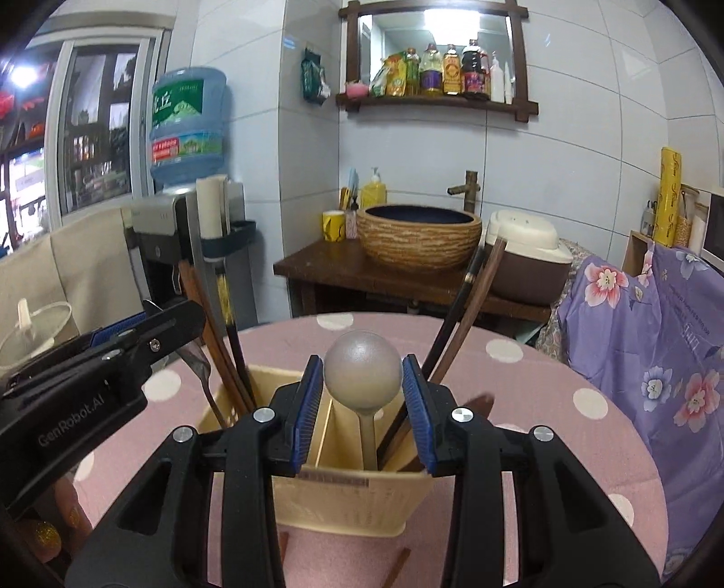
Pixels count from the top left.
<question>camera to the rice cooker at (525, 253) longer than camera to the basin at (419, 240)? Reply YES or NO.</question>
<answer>NO.</answer>
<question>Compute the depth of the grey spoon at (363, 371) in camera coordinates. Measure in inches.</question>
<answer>Roughly 4.4 in from the viewpoint.</answer>
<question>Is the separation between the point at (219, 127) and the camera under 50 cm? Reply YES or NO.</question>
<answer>NO.</answer>
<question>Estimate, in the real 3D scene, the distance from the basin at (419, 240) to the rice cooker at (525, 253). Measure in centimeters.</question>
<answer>Straight line: 25.9 cm.</answer>
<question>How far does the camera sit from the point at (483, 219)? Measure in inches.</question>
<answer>About 38.1 in from the camera.</answer>
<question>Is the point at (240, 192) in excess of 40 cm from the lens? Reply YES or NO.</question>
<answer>YES.</answer>
